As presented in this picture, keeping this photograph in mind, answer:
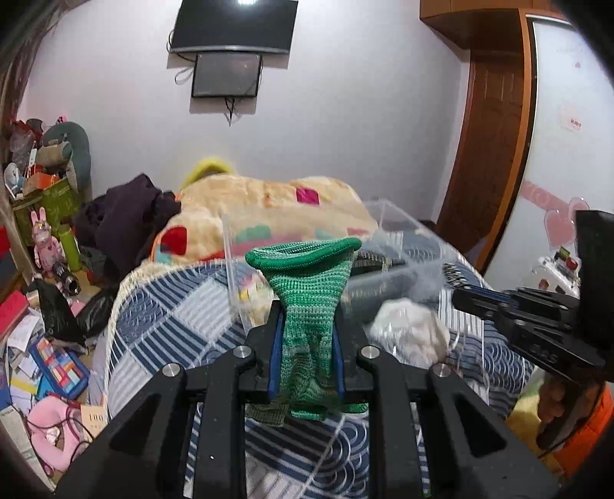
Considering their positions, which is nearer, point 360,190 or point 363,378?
point 363,378

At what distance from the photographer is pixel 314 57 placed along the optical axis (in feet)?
3.830

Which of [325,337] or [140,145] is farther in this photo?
[140,145]

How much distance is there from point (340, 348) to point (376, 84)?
6.143 ft

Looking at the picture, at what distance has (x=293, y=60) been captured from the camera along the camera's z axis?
1.145 m

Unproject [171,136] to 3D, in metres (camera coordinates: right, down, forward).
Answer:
(-0.836, -0.692, 1.158)

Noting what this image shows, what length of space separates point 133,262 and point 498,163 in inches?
94.55

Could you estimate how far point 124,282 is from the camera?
28.2cm

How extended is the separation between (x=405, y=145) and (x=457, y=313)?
6.135ft

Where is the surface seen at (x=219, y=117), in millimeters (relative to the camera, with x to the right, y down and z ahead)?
(-538, -801, 1215)

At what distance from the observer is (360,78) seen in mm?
1329

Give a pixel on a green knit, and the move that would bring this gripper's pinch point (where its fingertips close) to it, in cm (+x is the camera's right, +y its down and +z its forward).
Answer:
[311,307], offset (0.2, -1.0, -3.4)

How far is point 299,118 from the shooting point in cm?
138.4

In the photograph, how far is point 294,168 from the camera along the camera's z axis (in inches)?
61.64

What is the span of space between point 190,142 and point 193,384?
4.997ft

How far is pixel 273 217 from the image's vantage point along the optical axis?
0.323 m

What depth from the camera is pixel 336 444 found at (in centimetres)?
14.2

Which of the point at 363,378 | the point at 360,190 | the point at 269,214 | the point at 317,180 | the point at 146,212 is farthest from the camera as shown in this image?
the point at 360,190
